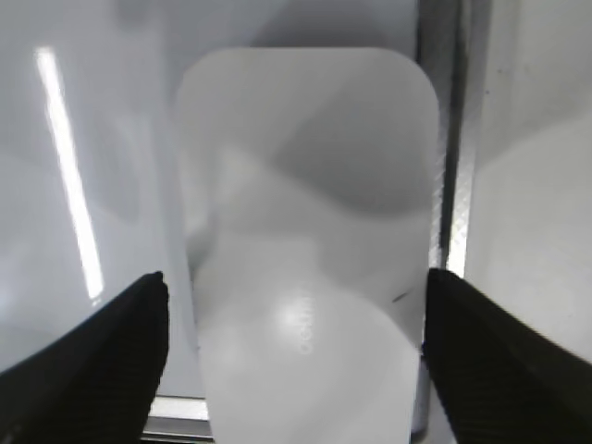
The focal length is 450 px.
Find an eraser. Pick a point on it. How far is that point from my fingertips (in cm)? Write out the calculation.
Where the fingertips would meet: pixel (293, 300), depth: about 12.1 cm
Eraser: pixel (311, 251), depth: about 11.8 cm
Ahead = object depth - fingertip depth = 11.8 - 12.1 = -0.3 cm
Right of the fingertips: about 0.5 cm
Down from the fingertips: about -1.3 cm
Straight-line distance = sqrt(ahead^2 + right^2 + down^2) = sqrt((-0.3)^2 + 0.5^2 + (-1.3)^2) = 1.4 cm
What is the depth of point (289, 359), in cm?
13.0
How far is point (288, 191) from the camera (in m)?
0.12
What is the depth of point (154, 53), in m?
0.13
